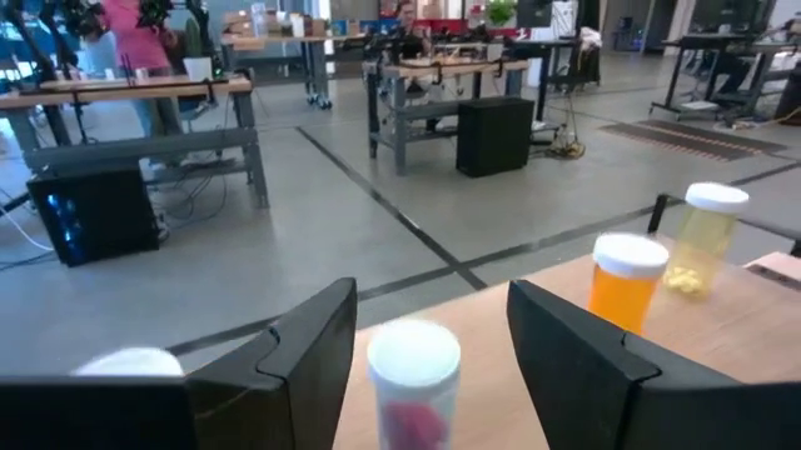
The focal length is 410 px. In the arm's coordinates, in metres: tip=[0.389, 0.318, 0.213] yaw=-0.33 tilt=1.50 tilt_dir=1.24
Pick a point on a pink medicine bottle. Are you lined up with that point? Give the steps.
Pink medicine bottle: at (413, 381)
Going straight down, the gripper lands at: (439, 339)
Error right in the picture ≈ -0.007 m
Error up in the picture ≈ -0.013 m
Picture right, in the arm's axes = (cos(yaw), sin(yaw)) = (cos(-0.33), sin(-0.33)) = (0.946, -0.324)
Picture up, in the arm's axes = (-sin(yaw), cos(yaw)) = (0.324, 0.946)
Move = error right * picture right + error up * picture up = -0.007 * (0.946, -0.324) + (-0.013) * (0.324, 0.946) = (-0.011, -0.010) m
Goal = tip + move = (0.389, 0.318) + (-0.011, -0.010) = (0.378, 0.308) m
Length of the move = sqrt((-0.011)^2 + (-0.010)^2) = 0.015 m
Lined up (within 0.02 m)? 0.015 < 0.02, so yes
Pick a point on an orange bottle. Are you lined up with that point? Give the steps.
Orange bottle: at (625, 283)
Going straight down, the gripper lands at: (439, 339)
Error right in the picture ≈ 0.076 m
Error up in the picture ≈ 0.042 m
Picture right, in the arm's axes = (cos(yaw), sin(yaw)) = (cos(-0.33), sin(-0.33)) = (0.946, -0.324)
Picture up, in the arm's axes = (-sin(yaw), cos(yaw)) = (0.324, 0.946)
Move = error right * picture right + error up * picture up = 0.076 * (0.946, -0.324) + 0.042 * (0.324, 0.946) = (0.086, 0.015) m
Goal = tip + move = (0.389, 0.318) + (0.086, 0.015) = (0.475, 0.333) m
Length of the move = sqrt(0.086^2 + 0.015^2) = 0.087 m
Lined up (within 0.02 m)? 0.087 >= 0.02, so no
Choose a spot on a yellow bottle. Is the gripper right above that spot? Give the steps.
Yellow bottle: at (705, 238)
Going straight down, the gripper lands at: (439, 339)
Error right in the picture ≈ 0.154 m
Error up in the picture ≈ 0.106 m
Picture right, in the arm's axes = (cos(yaw), sin(yaw)) = (cos(-0.33), sin(-0.33)) = (0.946, -0.324)
Picture up, in the arm's axes = (-sin(yaw), cos(yaw)) = (0.324, 0.946)
Move = error right * picture right + error up * picture up = 0.154 * (0.946, -0.324) + 0.106 * (0.324, 0.946) = (0.180, 0.050) m
Goal = tip + move = (0.389, 0.318) + (0.180, 0.050) = (0.569, 0.368) m
Length of the move = sqrt(0.180^2 + 0.050^2) = 0.187 m
Lined up (within 0.02 m)? 0.187 >= 0.02, so no
